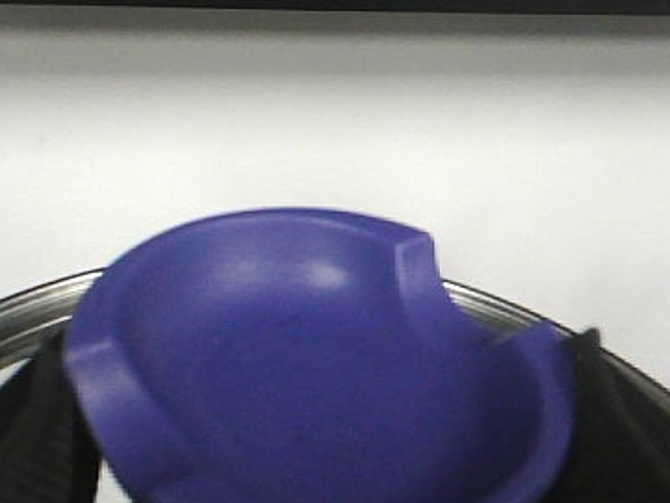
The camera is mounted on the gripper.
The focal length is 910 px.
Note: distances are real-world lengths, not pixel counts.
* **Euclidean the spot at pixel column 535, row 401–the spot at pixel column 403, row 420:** 1.7 centimetres
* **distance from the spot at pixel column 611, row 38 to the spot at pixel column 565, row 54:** 2.6 centimetres
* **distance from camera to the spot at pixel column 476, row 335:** 12.4 centimetres
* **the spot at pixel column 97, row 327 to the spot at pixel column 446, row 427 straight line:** 4.3 centimetres
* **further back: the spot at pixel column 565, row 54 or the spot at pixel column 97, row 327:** the spot at pixel column 565, row 54
